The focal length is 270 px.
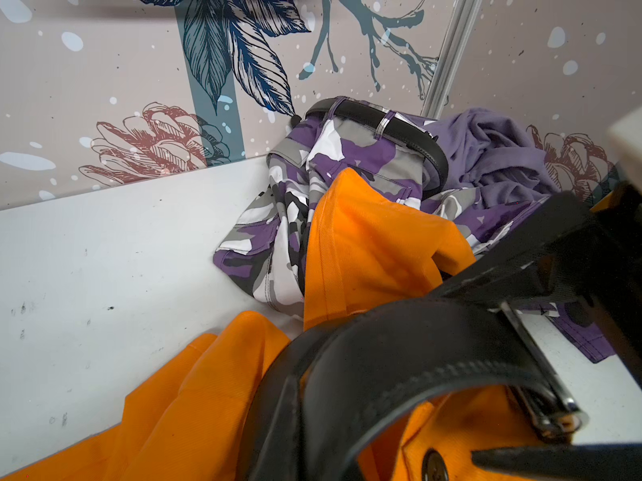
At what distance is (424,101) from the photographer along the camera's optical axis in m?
0.815

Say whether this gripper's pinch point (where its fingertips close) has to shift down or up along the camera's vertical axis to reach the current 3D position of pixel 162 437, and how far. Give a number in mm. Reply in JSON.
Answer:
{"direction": "down", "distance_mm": 67}

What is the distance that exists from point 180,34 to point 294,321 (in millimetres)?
476

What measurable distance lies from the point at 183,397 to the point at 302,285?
5.78 inches

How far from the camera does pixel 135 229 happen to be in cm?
40.1

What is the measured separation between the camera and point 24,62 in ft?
1.168

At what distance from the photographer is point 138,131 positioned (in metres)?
0.478

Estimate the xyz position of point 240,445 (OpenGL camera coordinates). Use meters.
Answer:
(-0.053, -0.126, -0.176)

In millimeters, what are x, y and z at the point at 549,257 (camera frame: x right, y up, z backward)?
(105, -7, -132)

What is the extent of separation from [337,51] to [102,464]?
0.713m

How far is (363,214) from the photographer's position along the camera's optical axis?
337 mm

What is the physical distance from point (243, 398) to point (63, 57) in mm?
522

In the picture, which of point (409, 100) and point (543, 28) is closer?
point (543, 28)

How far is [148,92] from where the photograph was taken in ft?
1.489

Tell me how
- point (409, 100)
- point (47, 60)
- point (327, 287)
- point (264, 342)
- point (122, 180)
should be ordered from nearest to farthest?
point (264, 342)
point (327, 287)
point (47, 60)
point (122, 180)
point (409, 100)

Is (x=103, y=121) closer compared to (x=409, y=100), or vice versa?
(x=103, y=121)

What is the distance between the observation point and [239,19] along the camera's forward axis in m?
0.467

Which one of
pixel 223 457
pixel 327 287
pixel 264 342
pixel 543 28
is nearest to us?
pixel 223 457

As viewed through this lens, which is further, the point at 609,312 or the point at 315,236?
the point at 315,236

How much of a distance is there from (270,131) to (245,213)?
0.264 meters

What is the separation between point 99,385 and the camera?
0.836 ft

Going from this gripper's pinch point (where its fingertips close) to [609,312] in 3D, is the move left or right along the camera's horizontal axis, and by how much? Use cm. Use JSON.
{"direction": "right", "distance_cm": 14.1}

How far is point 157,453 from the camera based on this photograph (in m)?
0.160

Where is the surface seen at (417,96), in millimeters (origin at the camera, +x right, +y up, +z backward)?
(276, 390, -792)

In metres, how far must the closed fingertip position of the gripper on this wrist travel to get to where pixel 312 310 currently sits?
0.186

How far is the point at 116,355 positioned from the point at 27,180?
15.16 inches

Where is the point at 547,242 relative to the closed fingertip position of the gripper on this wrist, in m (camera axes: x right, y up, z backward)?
(0.103, 0.048, -0.027)
